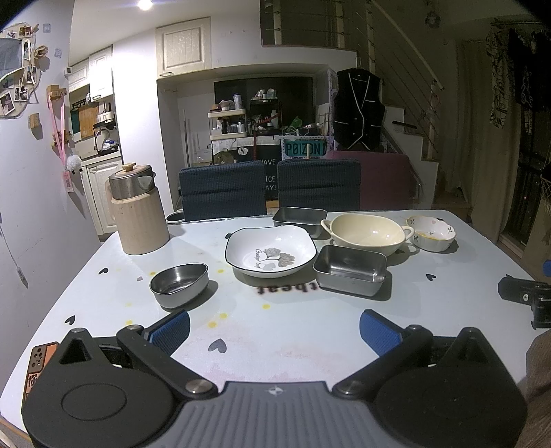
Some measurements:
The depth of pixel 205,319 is 0.424 m.
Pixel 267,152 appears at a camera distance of 2.164 m.
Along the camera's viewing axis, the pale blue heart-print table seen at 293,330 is 0.399 m out.
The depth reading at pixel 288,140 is 2.079 m.
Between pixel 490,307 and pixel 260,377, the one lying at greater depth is pixel 490,307.
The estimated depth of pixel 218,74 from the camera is 1.886 m.
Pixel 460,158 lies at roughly 2.189 m from the camera.
